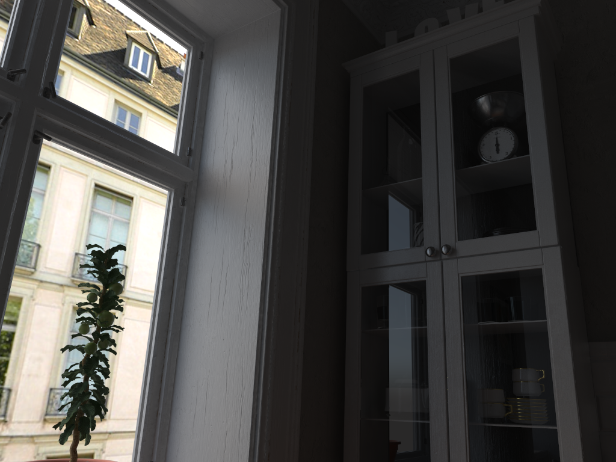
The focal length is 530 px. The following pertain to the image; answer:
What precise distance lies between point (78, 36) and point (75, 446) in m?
5.62

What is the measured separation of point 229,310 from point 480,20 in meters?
1.47

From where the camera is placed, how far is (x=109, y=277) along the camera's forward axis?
159 centimetres

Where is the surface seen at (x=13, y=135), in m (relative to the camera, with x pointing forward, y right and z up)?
(1.52, -0.91, 0.27)

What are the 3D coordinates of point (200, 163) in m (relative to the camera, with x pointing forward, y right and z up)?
(2.13, -0.52, 0.27)

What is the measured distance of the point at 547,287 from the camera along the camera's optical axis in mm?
1694

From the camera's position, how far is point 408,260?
199cm

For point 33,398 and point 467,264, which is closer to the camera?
point 467,264

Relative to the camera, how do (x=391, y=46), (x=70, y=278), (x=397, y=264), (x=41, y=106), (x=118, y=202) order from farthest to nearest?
1. (x=118, y=202)
2. (x=70, y=278)
3. (x=391, y=46)
4. (x=397, y=264)
5. (x=41, y=106)

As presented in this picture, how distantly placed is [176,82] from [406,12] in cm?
493

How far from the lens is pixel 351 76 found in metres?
2.41

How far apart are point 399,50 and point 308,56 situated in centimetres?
40

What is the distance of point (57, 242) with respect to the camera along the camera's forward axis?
17.5 feet

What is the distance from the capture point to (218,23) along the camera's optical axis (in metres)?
2.21

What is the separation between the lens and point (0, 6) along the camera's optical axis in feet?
17.0

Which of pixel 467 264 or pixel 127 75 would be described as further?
pixel 127 75

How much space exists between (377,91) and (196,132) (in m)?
0.79

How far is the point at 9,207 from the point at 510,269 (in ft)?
5.04

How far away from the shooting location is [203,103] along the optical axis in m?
2.20

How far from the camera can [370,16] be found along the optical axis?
279 cm

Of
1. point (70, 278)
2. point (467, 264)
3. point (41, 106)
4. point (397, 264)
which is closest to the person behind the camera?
point (41, 106)

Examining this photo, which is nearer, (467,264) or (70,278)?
(467,264)

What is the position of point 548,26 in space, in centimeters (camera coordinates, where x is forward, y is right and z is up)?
(209, 85, 80)
